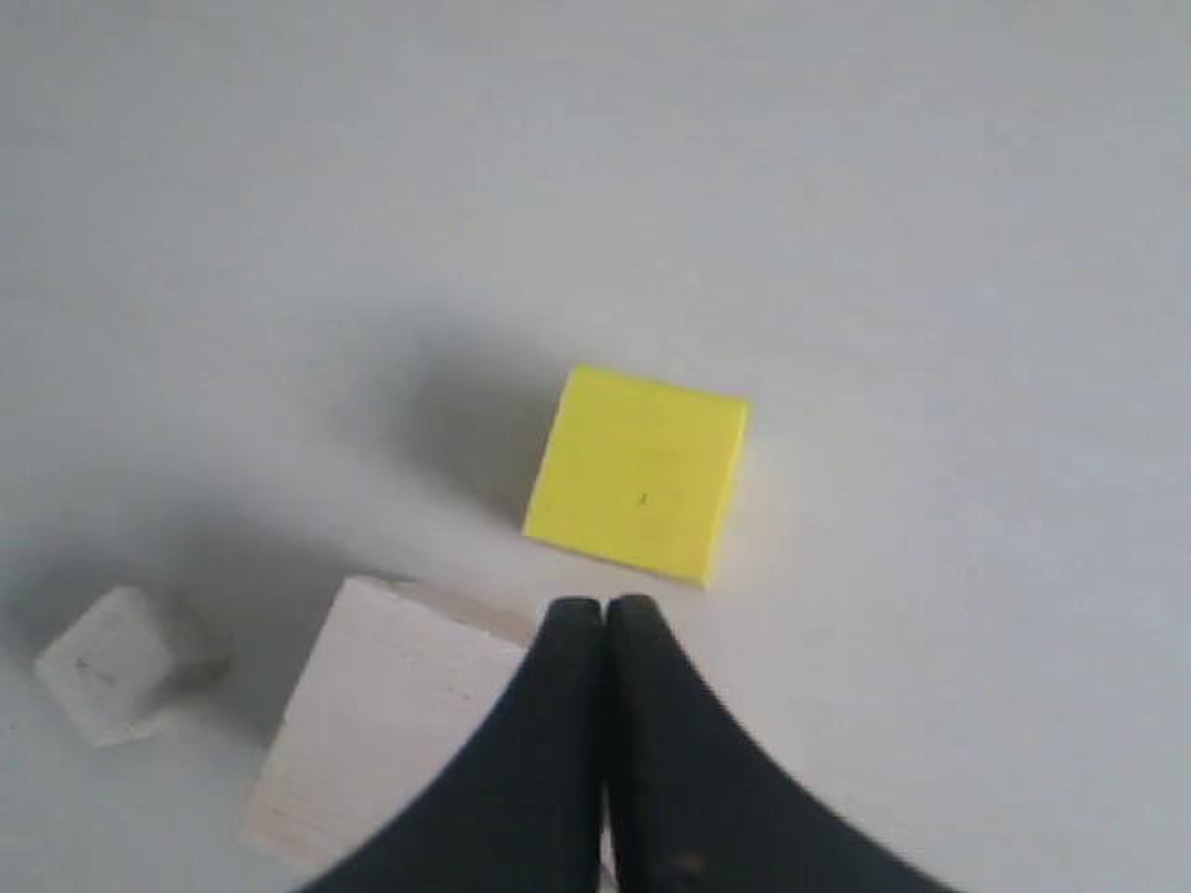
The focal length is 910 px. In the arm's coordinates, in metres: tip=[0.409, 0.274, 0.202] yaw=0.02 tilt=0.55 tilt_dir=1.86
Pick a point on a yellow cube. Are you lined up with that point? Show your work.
Yellow cube: at (635, 479)
Going straight down, the gripper lands at: (680, 607)
Offset right in the picture ≈ -0.012 m
Offset up in the picture ≈ 0.041 m
Picture right, in the arm's axes = (cos(yaw), sin(yaw)) = (cos(0.02), sin(0.02)) = (1.000, 0.020)
Picture up, in the arm's axes = (-sin(yaw), cos(yaw)) = (-0.020, 1.000)
Move = offset right × picture right + offset up × picture up = -0.012 × (1.000, 0.020) + 0.041 × (-0.020, 1.000) = (-0.013, 0.041) m
New position = tip + move = (0.409, 0.274) + (-0.013, 0.041) = (0.396, 0.315) m
Length of the move = √((-0.013)² + 0.041²) = 0.043 m
Lined up (within 0.02 m)? 0.043 ≥ 0.02, so no
